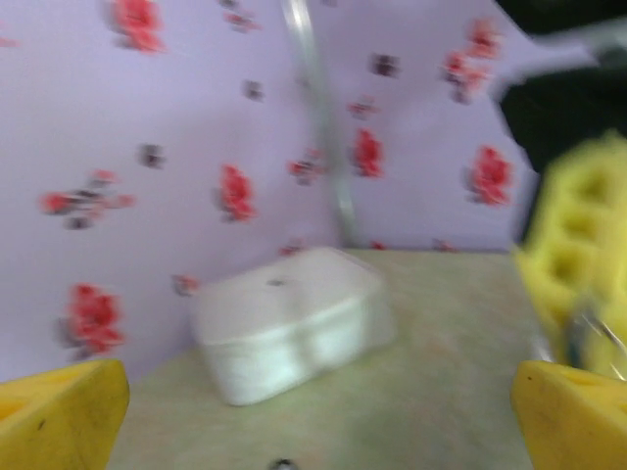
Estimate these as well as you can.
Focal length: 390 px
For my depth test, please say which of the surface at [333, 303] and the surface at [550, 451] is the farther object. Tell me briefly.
It would be the surface at [333, 303].
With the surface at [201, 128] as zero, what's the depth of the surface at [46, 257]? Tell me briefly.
That's about -174 mm.
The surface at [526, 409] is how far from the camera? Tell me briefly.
Its depth is about 89 mm.
